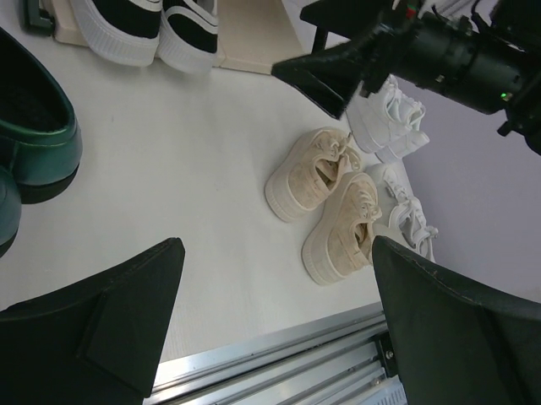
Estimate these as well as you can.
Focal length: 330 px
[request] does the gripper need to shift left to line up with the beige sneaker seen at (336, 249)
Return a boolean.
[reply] False
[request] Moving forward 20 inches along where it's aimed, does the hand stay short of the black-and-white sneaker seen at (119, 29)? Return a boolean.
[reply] False
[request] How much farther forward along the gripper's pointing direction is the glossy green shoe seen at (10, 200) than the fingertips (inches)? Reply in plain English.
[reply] About 2.5 inches, forward only.
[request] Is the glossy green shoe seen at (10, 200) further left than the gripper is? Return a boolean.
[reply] True
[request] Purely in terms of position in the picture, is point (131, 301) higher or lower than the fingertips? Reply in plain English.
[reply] Point (131, 301) is lower in the picture.
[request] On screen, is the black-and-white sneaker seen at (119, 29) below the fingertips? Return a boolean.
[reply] False.
